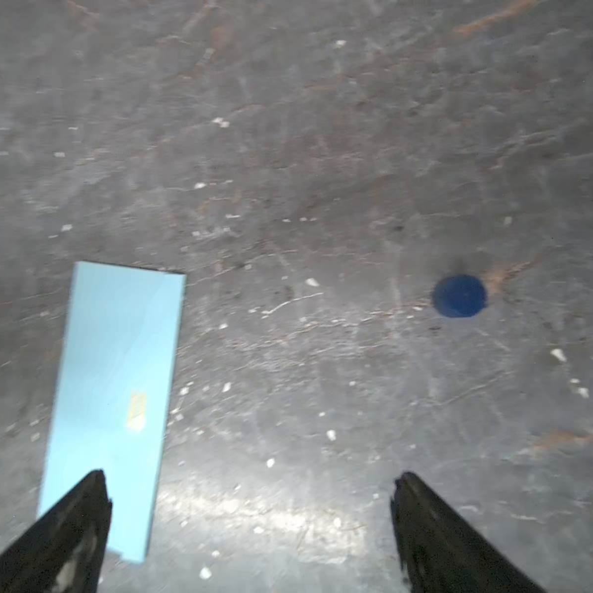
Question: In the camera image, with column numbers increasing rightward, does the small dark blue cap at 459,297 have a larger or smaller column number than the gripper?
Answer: larger

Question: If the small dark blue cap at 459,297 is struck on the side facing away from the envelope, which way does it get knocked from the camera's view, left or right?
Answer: left

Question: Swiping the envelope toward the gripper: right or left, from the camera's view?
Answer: right

